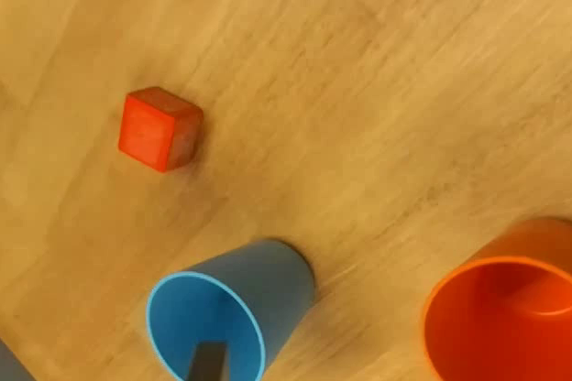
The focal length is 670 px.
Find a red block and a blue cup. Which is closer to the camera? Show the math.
Red block: pixel (160, 117), depth ≈ 38.4 cm
Blue cup: pixel (258, 311), depth ≈ 34.4 cm
Depths: 34.4 < 38.4
Closer: blue cup
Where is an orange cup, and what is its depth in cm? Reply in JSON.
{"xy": [519, 310], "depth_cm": 35.1}
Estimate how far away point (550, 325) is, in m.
0.34
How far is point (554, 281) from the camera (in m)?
0.34
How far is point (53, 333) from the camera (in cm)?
56.1
